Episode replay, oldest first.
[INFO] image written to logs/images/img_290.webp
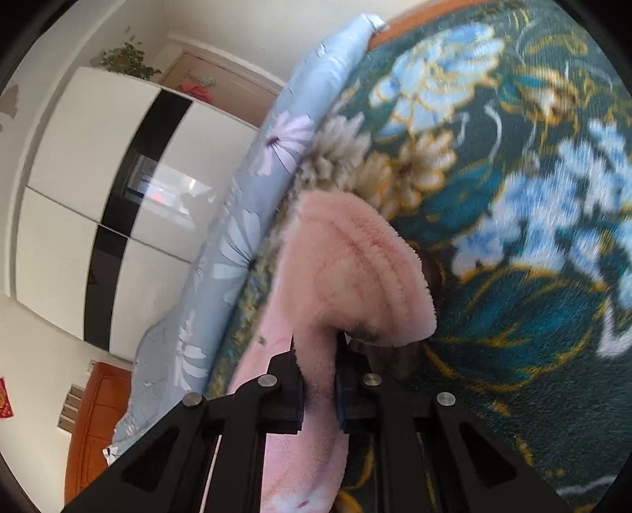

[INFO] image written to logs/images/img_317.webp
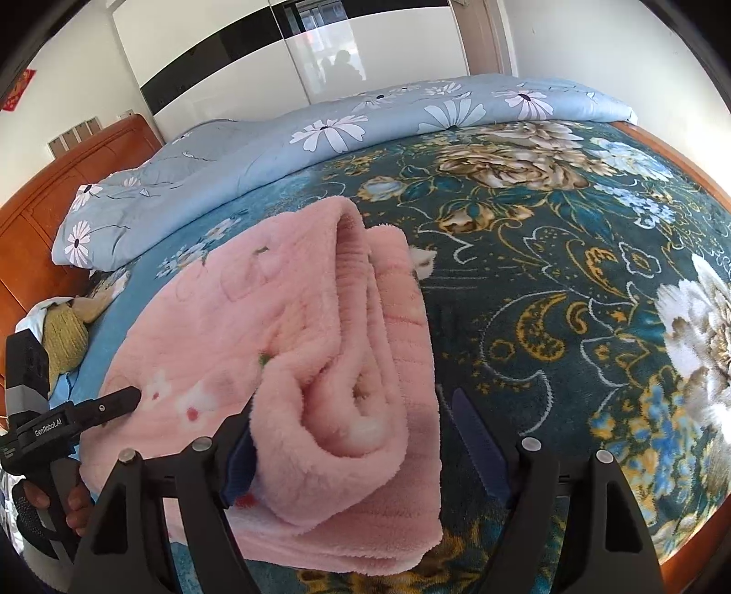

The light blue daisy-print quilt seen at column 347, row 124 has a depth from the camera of 506 mm.
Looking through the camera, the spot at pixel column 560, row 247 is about 207 mm away.
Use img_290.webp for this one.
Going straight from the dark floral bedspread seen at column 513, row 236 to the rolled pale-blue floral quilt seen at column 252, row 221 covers 356 mm.
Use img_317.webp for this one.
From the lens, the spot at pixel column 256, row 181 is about 541 mm away.
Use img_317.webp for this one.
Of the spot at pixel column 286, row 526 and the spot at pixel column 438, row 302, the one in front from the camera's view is the spot at pixel column 286, row 526.
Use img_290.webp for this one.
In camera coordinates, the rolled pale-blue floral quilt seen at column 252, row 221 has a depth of 376 mm.
